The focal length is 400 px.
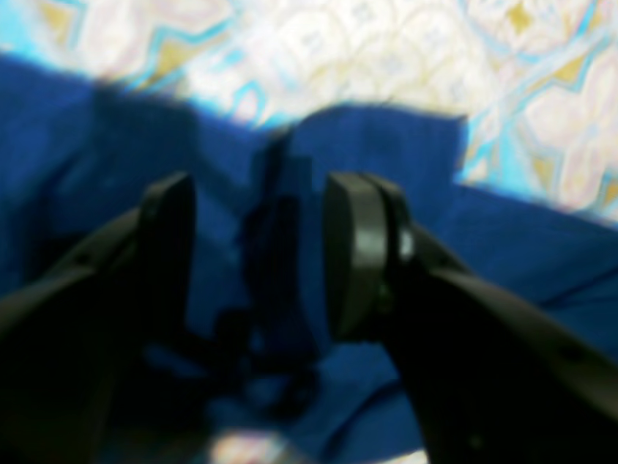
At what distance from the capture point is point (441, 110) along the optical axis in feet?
0.674

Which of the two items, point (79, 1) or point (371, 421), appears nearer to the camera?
point (79, 1)

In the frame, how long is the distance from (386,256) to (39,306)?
0.067 meters

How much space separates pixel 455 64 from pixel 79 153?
0.601 feet

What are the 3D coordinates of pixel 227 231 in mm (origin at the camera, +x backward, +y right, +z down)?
(-178, -37, 0)

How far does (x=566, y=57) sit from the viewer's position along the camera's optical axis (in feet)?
0.736

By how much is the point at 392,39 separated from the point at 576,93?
0.111 meters

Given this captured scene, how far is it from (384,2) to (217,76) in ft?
0.297

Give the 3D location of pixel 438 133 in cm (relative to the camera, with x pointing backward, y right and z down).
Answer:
(-18.6, 5.8, -4.5)

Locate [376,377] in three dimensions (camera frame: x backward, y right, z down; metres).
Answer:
(-0.193, 0.031, 0.069)

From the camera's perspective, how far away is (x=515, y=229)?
19.4cm

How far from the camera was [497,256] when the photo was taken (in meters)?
0.191

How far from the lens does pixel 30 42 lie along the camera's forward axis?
15.4 cm

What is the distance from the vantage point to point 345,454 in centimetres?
19.3

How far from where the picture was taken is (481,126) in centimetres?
21.2

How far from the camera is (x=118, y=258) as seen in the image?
0.268 ft

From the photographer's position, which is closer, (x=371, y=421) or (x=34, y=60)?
(x=34, y=60)

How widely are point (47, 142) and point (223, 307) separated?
0.332ft

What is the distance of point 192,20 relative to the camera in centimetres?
17.1
